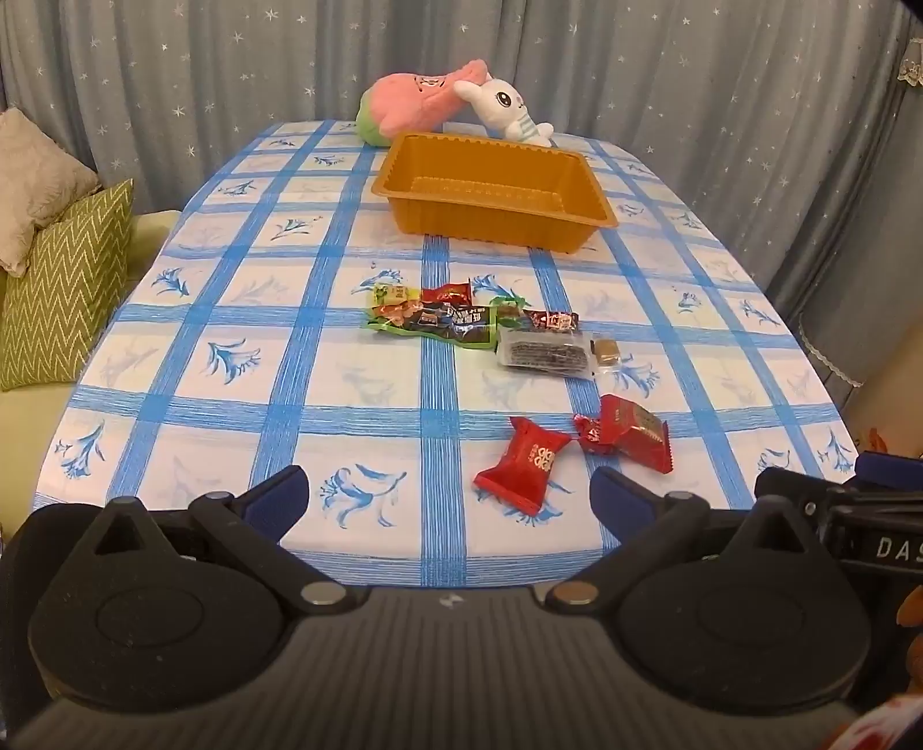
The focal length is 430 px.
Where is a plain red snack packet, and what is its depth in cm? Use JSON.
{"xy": [517, 480], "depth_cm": 27.3}
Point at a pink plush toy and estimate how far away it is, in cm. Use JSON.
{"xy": [402, 102], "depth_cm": 61.2}
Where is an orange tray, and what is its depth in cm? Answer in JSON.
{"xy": [443, 183], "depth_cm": 58.7}
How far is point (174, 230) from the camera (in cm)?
47.7
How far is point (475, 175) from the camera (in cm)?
59.0
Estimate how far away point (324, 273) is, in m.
0.430
